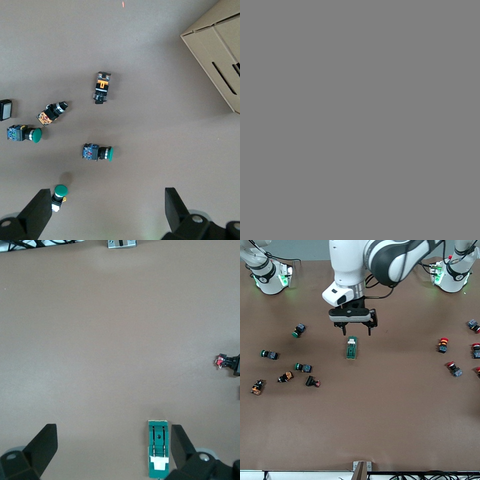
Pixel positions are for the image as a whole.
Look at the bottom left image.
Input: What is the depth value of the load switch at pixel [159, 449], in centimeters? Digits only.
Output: 41.2
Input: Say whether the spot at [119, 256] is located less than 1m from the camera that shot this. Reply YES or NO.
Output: YES.
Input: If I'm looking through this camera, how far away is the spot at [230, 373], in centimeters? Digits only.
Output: 46.0
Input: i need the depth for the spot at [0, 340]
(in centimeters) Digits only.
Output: 55.5
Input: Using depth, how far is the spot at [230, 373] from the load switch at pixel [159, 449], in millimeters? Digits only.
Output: 248
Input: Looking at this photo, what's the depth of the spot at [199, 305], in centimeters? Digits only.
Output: 50.4
